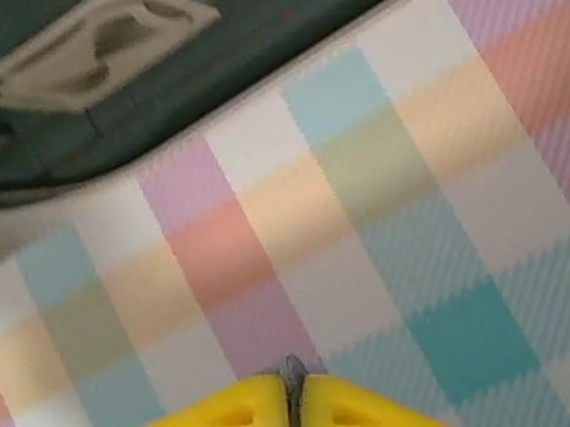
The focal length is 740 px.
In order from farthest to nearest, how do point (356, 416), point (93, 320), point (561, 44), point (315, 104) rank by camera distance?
point (93, 320), point (315, 104), point (561, 44), point (356, 416)

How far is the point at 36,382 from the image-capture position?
79.8 centimetres

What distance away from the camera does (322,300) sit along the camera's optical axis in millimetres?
693

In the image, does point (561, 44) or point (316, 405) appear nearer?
point (316, 405)

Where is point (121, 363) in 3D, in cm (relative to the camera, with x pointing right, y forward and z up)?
(-16.5, 76.4, -15.1)

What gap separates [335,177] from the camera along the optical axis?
679 mm

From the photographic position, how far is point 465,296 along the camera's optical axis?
0.654 meters

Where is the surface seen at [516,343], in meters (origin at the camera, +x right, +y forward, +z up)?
(0.198, 0.644, -0.110)

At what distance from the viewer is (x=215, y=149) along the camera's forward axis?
2.339 feet

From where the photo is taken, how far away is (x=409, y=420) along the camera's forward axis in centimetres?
8.1

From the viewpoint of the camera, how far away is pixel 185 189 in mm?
726

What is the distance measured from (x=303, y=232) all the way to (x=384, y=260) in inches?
3.11

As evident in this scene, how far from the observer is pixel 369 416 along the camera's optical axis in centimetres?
8.2

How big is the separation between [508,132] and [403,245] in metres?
0.135

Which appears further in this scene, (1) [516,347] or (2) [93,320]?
(2) [93,320]

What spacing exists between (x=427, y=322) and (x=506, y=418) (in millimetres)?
103

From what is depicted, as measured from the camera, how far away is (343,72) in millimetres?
668

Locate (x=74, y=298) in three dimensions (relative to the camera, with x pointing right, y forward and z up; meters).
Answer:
(-0.218, 0.775, -0.086)

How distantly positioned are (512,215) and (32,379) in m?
0.519

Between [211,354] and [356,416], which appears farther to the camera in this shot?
[211,354]

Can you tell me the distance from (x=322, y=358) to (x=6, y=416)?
362mm

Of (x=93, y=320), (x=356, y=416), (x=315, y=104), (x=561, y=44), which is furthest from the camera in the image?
(x=93, y=320)

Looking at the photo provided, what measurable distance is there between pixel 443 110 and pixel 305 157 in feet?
0.434
